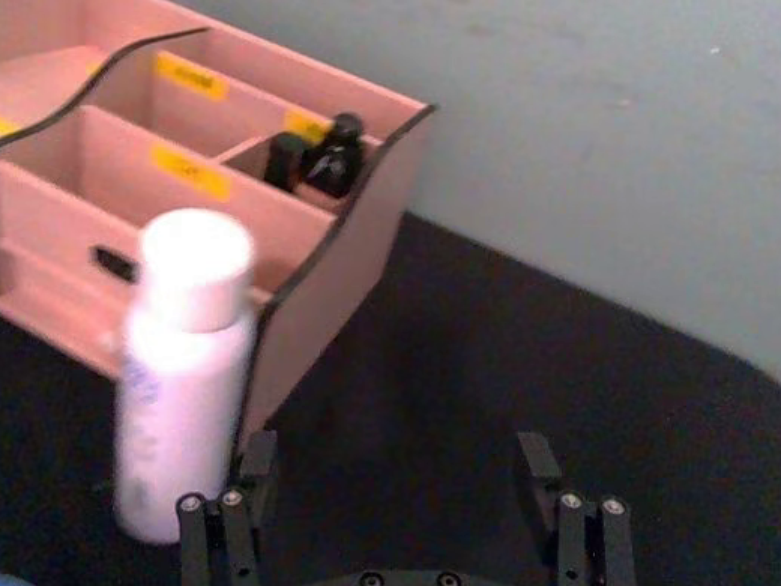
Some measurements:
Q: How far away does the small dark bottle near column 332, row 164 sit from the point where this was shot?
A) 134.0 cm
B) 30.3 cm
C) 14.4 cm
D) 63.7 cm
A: B
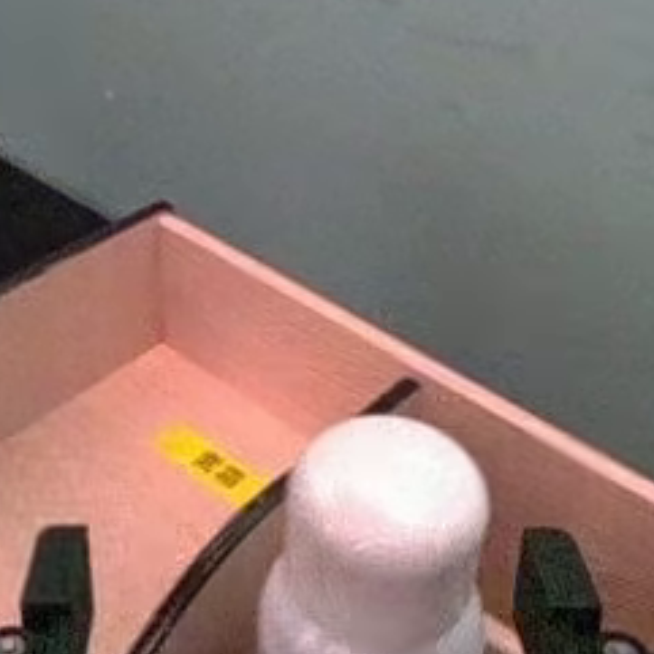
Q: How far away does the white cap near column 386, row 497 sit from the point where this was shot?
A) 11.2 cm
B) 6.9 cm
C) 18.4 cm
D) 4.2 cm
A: C
